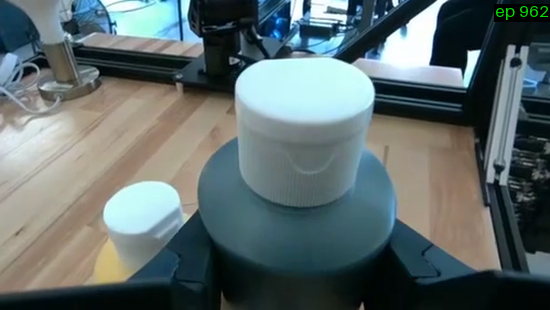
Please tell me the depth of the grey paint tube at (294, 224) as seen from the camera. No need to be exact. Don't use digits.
Seven centimetres.
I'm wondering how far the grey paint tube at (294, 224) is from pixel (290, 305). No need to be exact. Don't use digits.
Two centimetres.
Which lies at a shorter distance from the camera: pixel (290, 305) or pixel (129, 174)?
Pixel (290, 305).
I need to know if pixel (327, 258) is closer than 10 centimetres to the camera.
Yes.
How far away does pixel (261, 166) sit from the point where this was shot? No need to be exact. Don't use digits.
Seven centimetres.
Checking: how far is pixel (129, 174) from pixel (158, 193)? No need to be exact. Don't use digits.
Thirty centimetres.
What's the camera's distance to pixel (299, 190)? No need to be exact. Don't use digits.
Seven centimetres.
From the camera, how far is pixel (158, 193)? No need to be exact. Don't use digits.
Thirteen centimetres.
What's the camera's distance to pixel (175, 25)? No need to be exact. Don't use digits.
Three hundred thirty-five centimetres.
